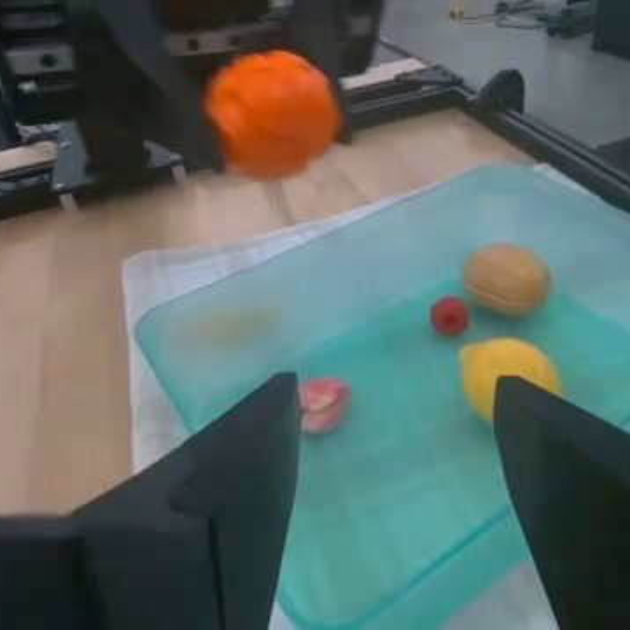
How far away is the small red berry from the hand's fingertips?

23.5 cm

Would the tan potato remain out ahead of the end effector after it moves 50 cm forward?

No

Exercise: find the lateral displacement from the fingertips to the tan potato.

Right: 8.1 cm

